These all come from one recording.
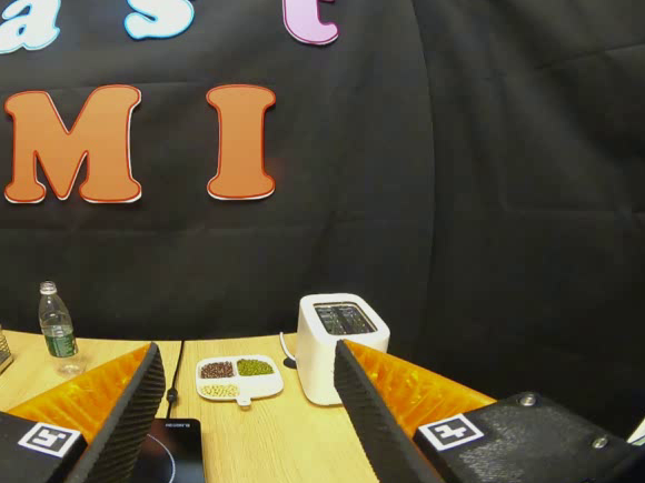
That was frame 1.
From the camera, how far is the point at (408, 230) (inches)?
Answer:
39.8 inches
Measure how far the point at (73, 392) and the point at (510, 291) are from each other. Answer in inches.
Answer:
36.2 inches
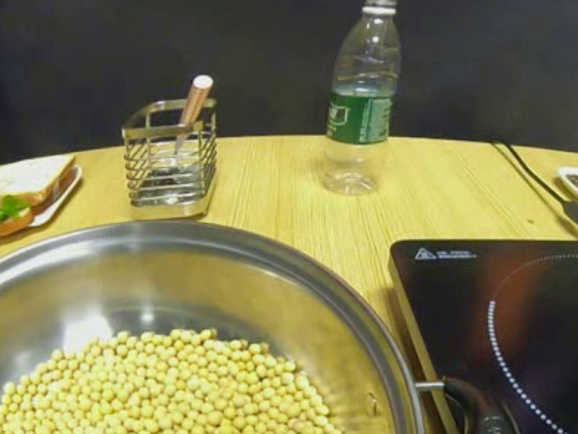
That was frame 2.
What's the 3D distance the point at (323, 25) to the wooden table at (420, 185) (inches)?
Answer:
13.2 inches
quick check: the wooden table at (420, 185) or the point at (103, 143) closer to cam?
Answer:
The wooden table at (420, 185)
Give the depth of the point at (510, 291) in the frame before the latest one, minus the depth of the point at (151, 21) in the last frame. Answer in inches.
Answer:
6.5 inches
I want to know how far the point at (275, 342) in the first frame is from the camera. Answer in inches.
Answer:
31.6 inches
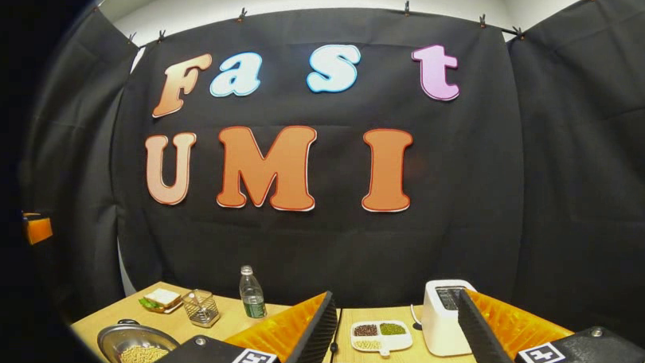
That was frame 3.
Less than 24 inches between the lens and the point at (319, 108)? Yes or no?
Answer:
No
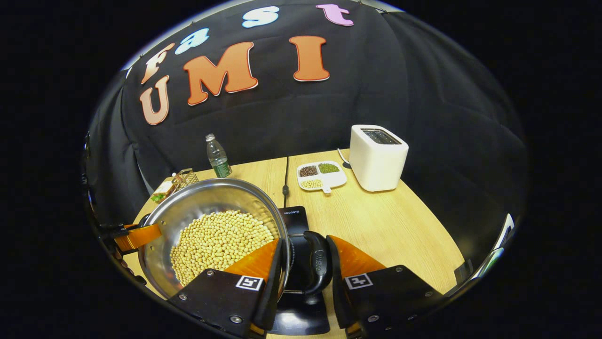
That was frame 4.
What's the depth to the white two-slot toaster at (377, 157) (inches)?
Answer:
13.6 inches
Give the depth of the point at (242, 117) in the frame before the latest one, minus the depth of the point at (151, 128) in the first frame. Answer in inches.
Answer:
7.1 inches
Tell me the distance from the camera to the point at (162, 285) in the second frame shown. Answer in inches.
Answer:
11.2 inches
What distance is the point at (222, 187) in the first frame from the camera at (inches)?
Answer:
32.3 inches
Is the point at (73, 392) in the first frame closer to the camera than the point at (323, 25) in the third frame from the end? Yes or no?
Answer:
Yes
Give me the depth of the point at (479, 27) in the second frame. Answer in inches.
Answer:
25.4 inches
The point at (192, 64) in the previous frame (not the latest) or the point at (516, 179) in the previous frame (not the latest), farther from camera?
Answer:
The point at (192, 64) in the previous frame (not the latest)
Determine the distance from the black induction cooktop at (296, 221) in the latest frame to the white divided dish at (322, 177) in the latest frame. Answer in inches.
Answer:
8.9 inches
